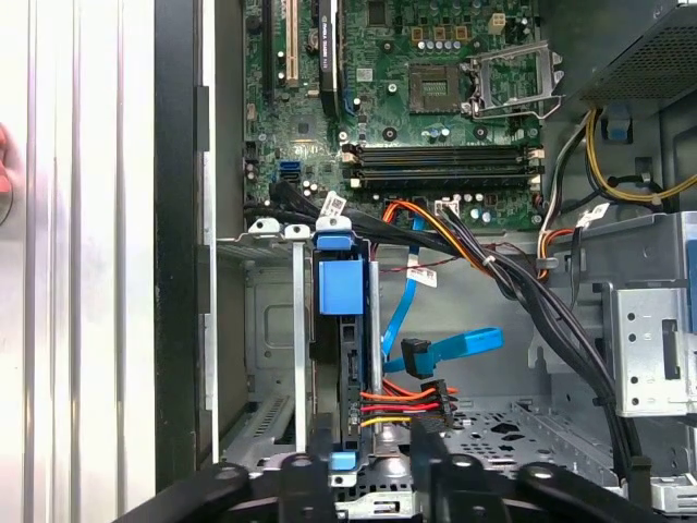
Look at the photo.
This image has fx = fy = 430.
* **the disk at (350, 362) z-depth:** 215 millimetres
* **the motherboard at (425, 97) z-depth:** 357 millimetres
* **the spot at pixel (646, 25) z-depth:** 238 millimetres
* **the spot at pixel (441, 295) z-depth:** 369 millimetres
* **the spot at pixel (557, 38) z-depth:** 337 millimetres
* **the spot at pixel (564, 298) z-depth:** 313 millimetres
